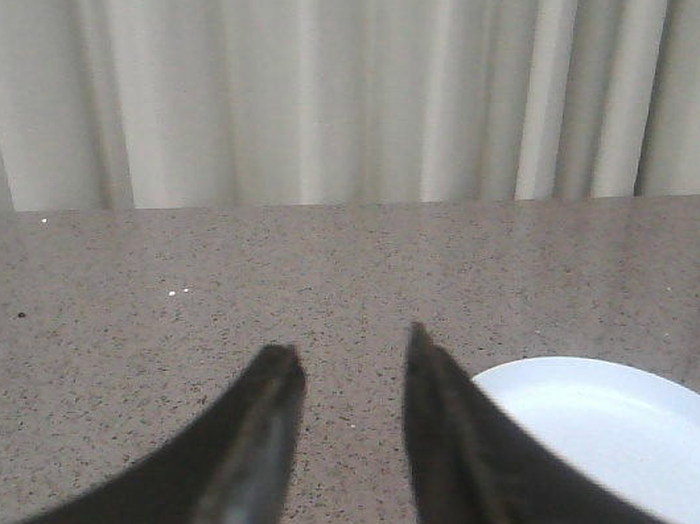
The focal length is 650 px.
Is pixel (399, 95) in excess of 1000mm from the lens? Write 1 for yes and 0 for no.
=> 0
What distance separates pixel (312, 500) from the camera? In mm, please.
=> 353mm or so.
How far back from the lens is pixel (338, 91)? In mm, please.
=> It's 662mm away.
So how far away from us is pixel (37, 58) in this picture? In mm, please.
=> Roughly 636mm from the viewpoint.
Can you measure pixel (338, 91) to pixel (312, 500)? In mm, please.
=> Approximately 433mm.
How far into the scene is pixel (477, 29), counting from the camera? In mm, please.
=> About 640mm from the camera.
